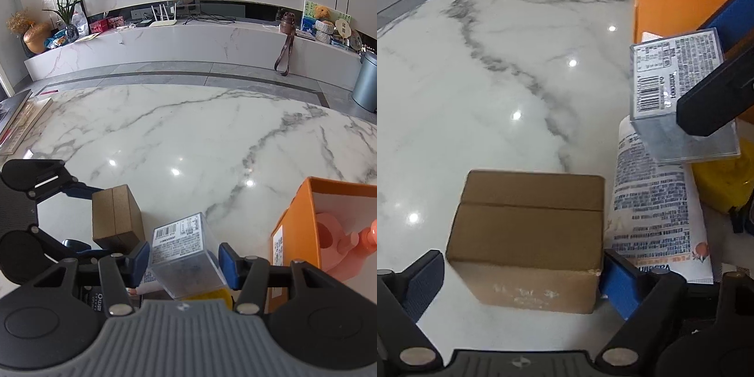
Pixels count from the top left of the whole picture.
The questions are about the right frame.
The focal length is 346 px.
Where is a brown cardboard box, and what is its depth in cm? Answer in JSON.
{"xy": [528, 235], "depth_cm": 12.3}
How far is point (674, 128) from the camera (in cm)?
13.4
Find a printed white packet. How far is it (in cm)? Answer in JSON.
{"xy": [657, 216], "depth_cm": 16.1}
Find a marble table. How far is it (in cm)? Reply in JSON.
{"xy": [426, 96], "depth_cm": 28.6}
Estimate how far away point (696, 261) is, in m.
0.141
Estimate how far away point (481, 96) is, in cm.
27.4
